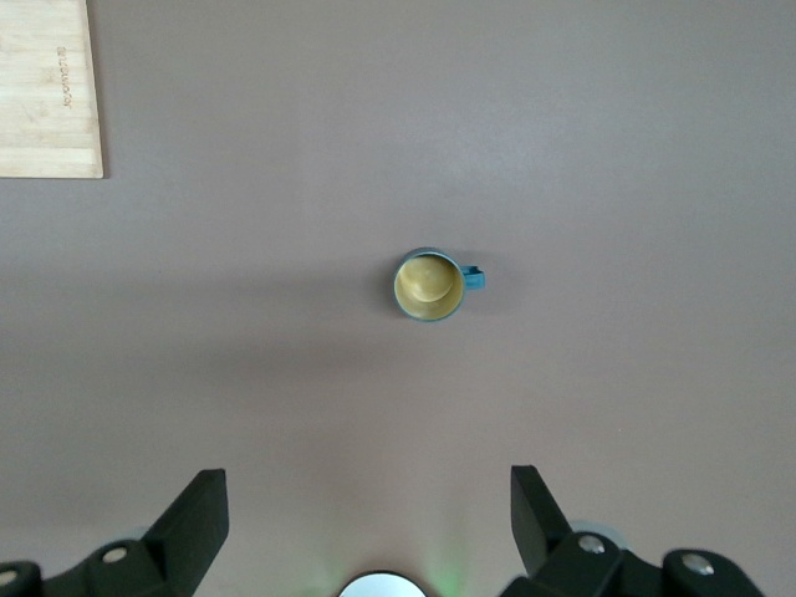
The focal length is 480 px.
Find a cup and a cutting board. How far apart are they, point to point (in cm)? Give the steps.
Cup: pixel (432, 285), depth ~ 62.8 cm
Cutting board: pixel (47, 96), depth ~ 60.2 cm
Difference in the image plane ~ 54.1 cm
Depth difference = 62.8 - 60.2 = 2.6 cm
Straight-line distance = sqrt(difference in the image plane**2 + depth difference**2) = sqrt(54.1**2 + 2.6**2) = 54.2 cm
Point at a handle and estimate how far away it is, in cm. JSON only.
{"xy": [474, 276], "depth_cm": 60.0}
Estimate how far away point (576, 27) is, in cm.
56.7
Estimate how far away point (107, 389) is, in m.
0.691
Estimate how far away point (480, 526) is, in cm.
71.1
